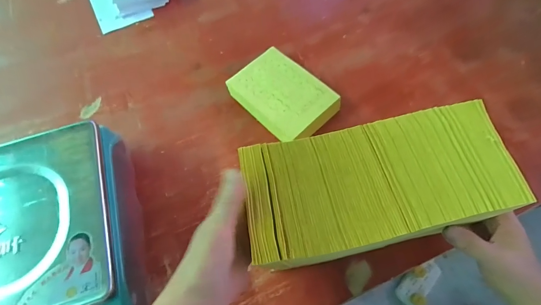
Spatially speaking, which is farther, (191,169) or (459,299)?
(459,299)

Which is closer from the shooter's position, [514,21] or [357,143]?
[357,143]

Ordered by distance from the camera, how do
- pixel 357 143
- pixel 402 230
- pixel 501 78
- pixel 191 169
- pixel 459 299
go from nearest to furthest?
pixel 402 230 → pixel 357 143 → pixel 191 169 → pixel 501 78 → pixel 459 299

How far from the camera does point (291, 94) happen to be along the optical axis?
48.0 centimetres

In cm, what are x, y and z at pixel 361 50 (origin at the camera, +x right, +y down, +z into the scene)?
(17.1, -19.3, 54.1)

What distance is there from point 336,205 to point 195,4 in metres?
0.571

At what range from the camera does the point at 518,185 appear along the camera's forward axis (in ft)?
0.886

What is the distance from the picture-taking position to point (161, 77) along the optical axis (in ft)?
1.811

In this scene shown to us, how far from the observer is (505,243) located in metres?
0.311

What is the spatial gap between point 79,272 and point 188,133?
0.842ft

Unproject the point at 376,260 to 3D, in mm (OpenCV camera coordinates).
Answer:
(145, 149, 394)

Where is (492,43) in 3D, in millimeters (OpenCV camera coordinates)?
(428, -211, 554)

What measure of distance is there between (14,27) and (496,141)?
0.875 m

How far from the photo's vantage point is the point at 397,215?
26.7cm

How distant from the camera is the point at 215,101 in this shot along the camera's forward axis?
519mm

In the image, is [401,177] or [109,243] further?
[109,243]

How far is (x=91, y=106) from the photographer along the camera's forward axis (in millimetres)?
517

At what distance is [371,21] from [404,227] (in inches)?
18.15

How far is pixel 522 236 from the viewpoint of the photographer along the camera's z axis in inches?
12.32

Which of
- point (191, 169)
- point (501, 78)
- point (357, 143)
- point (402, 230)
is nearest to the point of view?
point (402, 230)

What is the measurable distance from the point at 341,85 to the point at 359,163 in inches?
10.44

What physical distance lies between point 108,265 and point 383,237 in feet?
0.941

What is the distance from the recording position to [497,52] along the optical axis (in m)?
0.538
